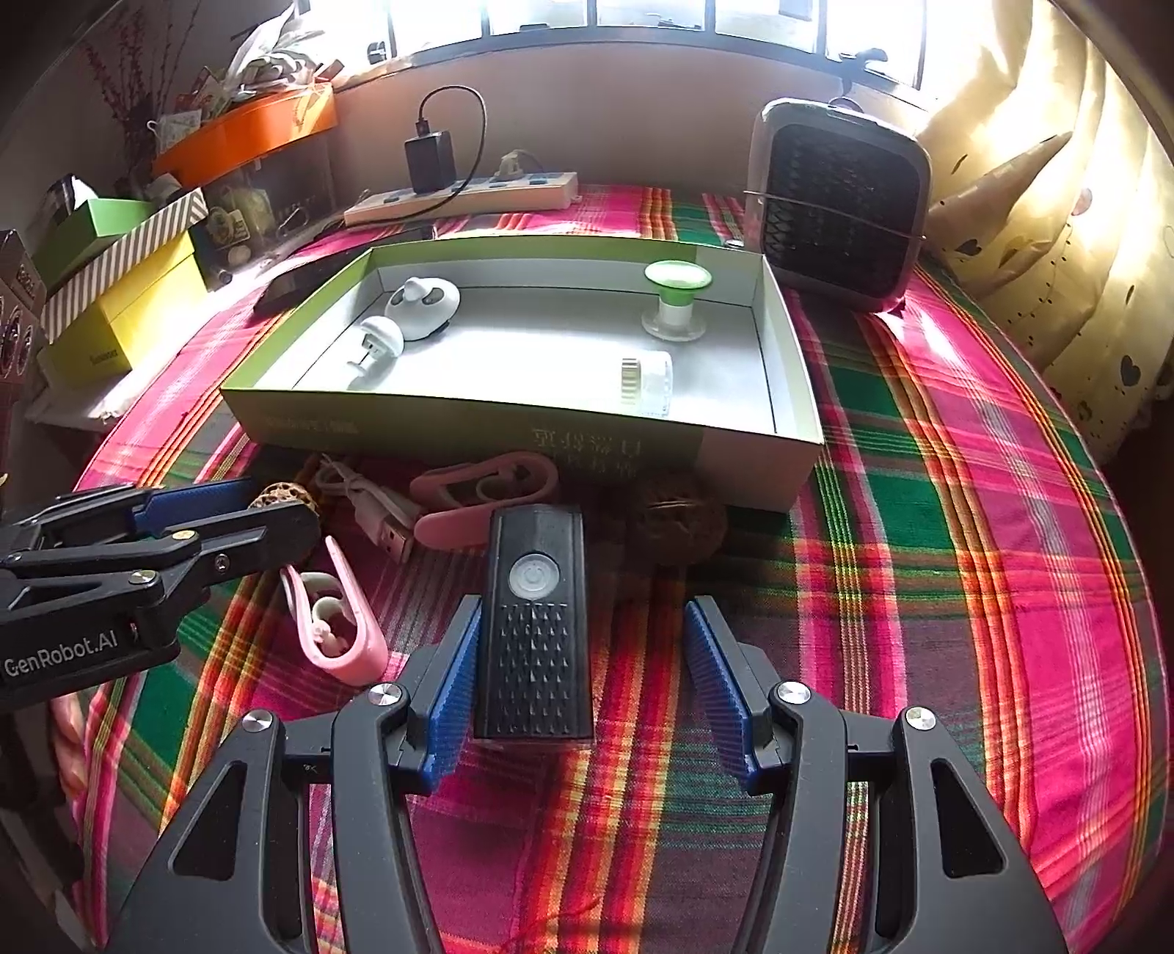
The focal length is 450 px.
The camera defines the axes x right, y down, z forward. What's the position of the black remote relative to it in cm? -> (-1.2, 3.6, 9.9)
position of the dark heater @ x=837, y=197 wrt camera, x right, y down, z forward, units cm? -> (14.8, -17.2, 19.0)
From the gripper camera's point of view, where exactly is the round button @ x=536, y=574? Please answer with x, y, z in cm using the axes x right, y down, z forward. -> (-1.2, 2.1, 11.1)
